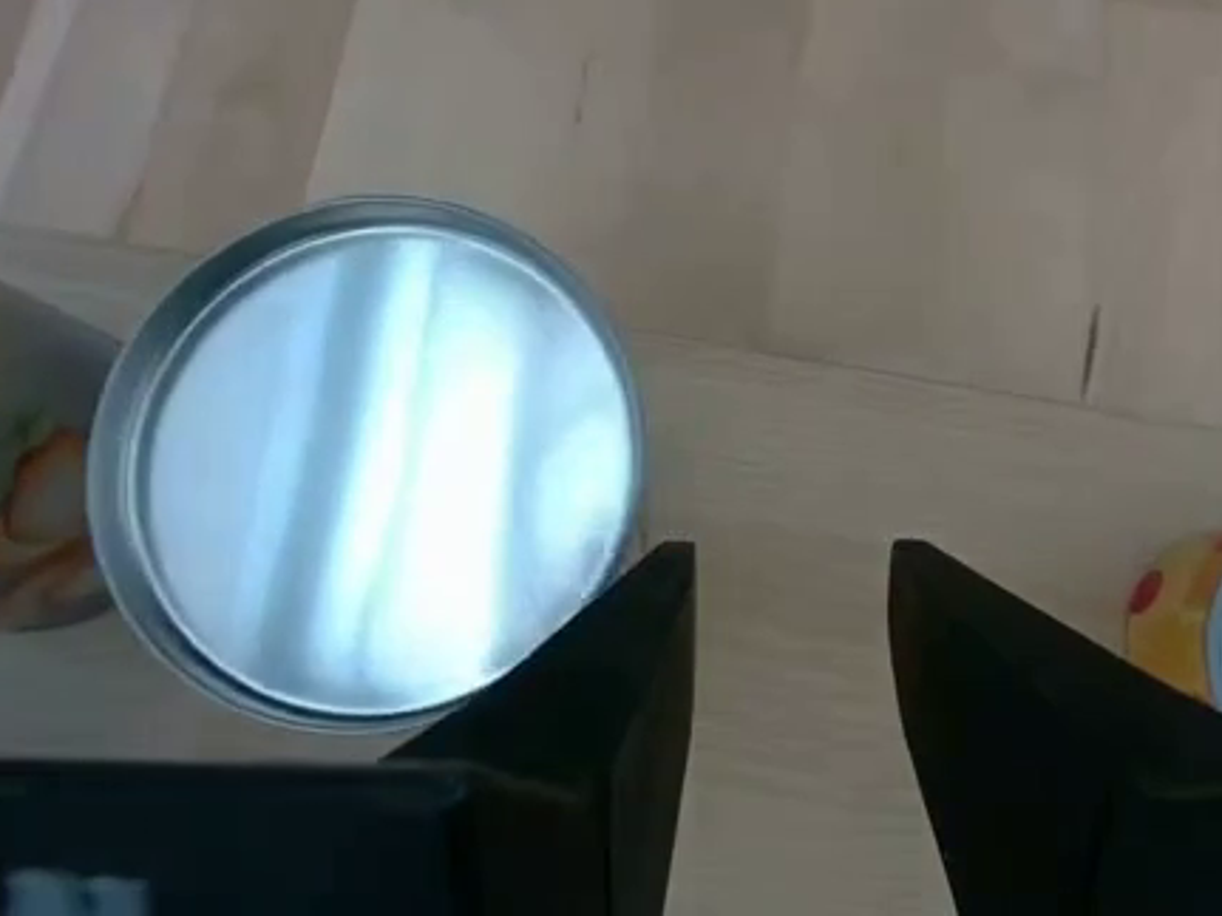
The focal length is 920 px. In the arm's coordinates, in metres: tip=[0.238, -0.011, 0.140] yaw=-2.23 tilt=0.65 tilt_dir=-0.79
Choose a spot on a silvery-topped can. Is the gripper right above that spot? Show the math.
Silvery-topped can: pixel (370, 463)
Going straight down, the gripper lands at: (691, 641)
Error right in the image ≈ -0.052 m
Error up in the image ≈ 0.015 m
Image right, in the arm's axes = (cos(yaw), sin(yaw)) = (cos(-2.23), sin(-2.23)) = (-0.612, -0.790)
Image up, in the arm's axes = (-sin(yaw), cos(yaw)) = (0.790, -0.612)
Move = error right × image right + error up × image up = -0.052 × (-0.612, -0.790) + 0.015 × (0.790, -0.612) = (0.044, 0.032) m
New position = tip + move = (0.238, -0.011) + (0.044, 0.032) = (0.282, 0.021) m
Length of the move = √(0.044² + 0.032²) = 0.054 m
Lined up (within 0.02 m)? 0.054 ≥ 0.02, so no
